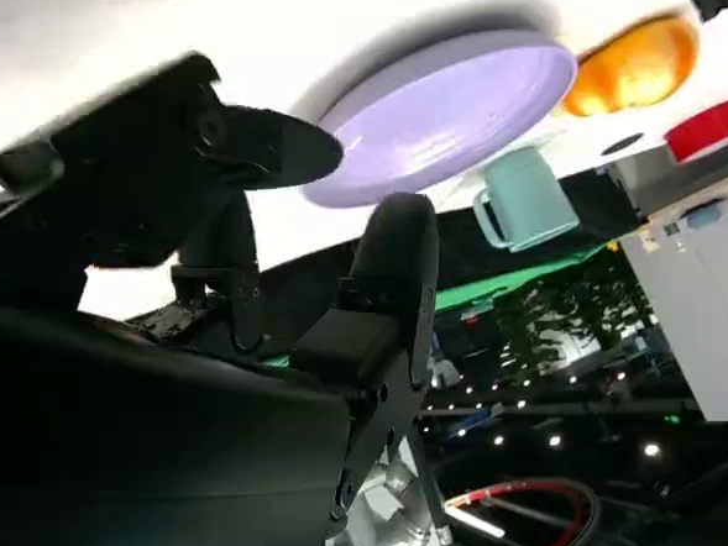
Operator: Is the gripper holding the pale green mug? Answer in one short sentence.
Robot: No, the mug is away from the gripper's fingers.
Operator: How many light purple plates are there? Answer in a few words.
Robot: Just one
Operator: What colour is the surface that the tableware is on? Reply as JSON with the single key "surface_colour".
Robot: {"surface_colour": "white"}
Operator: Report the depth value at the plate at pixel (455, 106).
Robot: Maybe 34.9 cm.
